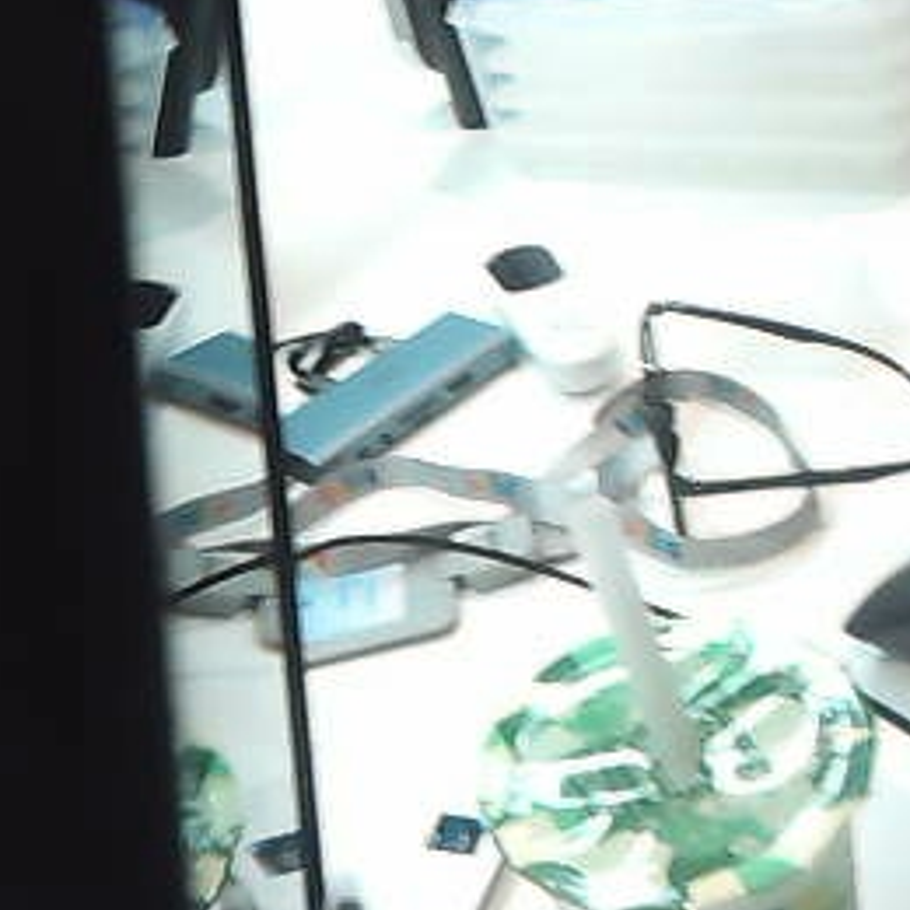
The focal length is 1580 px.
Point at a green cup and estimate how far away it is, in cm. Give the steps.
Location: (701, 894)
Endpoints: (510, 863), (852, 878)
Size in the image = √((852 − 510)² + (878 − 863)²) = 342 px
Real size ≈ 7.5 cm
Distance from the camera = focal length × real size / size in the image = 1580 × 7.5 / 342 = 34.6 cm
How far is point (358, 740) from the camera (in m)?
0.538
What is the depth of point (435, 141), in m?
1.014
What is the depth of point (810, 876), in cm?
33.3
